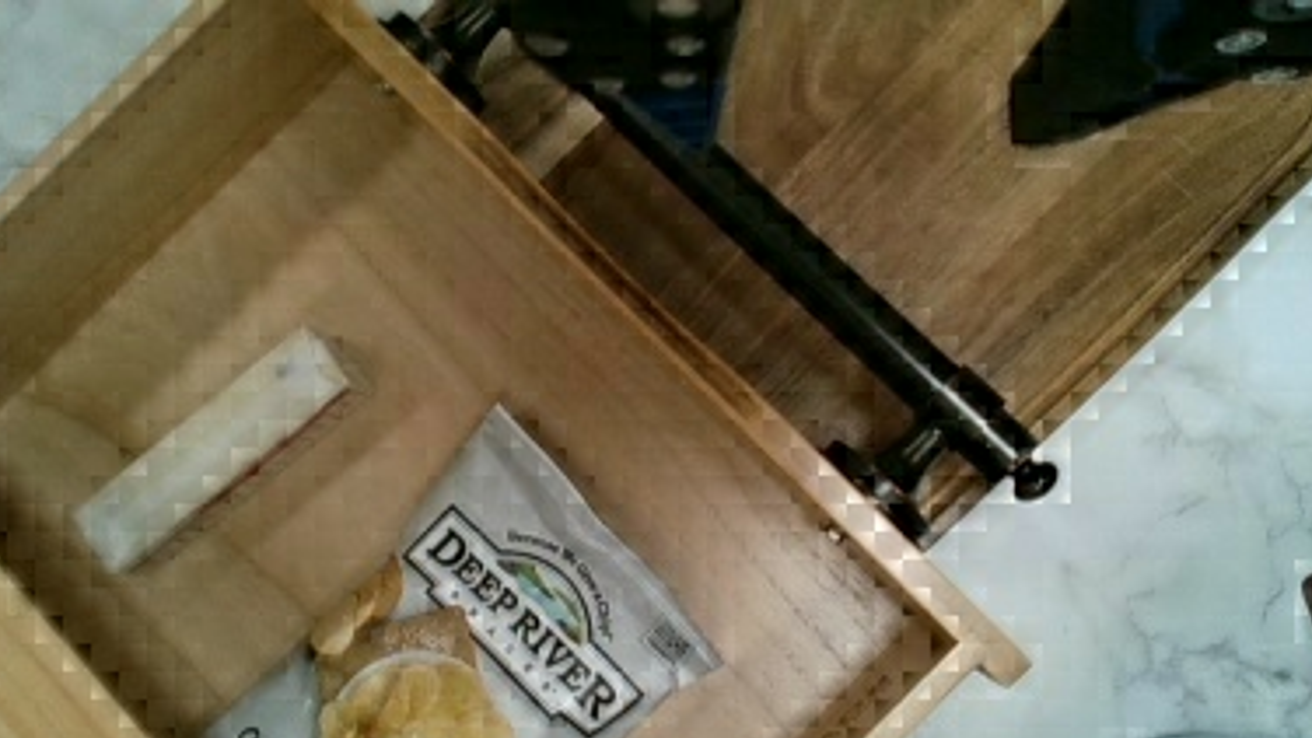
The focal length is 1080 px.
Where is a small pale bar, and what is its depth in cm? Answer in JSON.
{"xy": [211, 452], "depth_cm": 41.9}
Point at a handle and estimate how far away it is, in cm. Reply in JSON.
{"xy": [823, 306], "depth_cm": 38.0}
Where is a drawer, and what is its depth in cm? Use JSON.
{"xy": [243, 264], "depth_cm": 46.6}
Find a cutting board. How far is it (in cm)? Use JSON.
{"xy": [1012, 264], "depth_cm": 44.4}
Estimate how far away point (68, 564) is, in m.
0.456
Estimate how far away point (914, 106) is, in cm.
45.4
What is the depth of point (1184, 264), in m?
0.438
